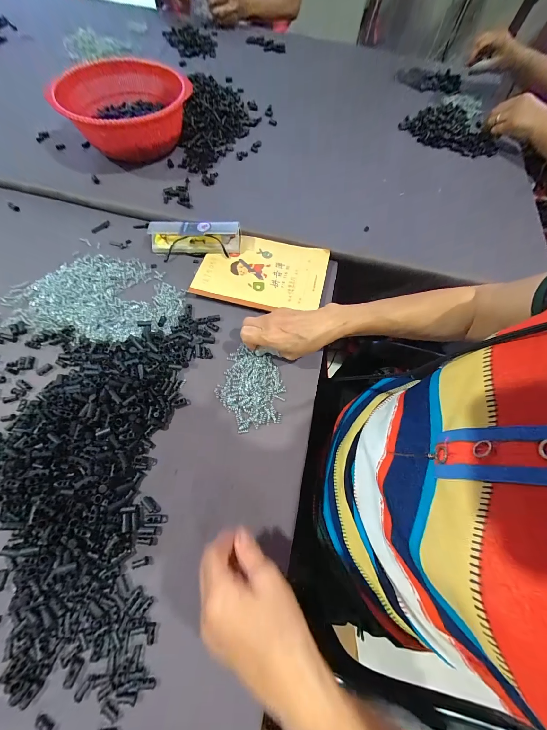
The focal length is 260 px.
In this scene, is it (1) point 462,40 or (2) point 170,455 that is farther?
(1) point 462,40

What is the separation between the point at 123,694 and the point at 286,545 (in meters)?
0.195

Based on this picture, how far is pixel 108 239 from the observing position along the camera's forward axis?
0.467 metres

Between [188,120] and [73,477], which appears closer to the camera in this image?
[73,477]

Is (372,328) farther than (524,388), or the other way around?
(372,328)

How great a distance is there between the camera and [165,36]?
791mm

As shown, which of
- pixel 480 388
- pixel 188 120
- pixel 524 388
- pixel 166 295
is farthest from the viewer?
pixel 188 120

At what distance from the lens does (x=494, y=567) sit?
0.144m

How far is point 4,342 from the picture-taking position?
381mm

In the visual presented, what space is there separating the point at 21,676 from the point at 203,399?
0.305 meters

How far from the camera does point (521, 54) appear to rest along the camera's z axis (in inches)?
27.44

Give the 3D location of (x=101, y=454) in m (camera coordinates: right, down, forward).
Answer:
(-0.206, 0.107, 0.308)

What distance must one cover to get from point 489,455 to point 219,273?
0.411 meters

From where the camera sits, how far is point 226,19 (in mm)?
784

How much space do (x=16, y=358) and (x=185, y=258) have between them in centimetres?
29.0

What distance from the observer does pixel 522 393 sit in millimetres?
181

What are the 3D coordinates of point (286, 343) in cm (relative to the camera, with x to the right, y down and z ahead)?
(1.7, -2.7, 33.1)

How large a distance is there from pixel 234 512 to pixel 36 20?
149.3 centimetres

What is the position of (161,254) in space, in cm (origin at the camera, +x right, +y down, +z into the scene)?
(-19.8, -19.6, 45.8)

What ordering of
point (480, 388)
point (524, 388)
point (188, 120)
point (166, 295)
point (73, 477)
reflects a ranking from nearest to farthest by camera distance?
point (524, 388) < point (480, 388) < point (73, 477) < point (166, 295) < point (188, 120)

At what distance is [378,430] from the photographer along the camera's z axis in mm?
309

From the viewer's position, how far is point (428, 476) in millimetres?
226

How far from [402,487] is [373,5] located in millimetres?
2478
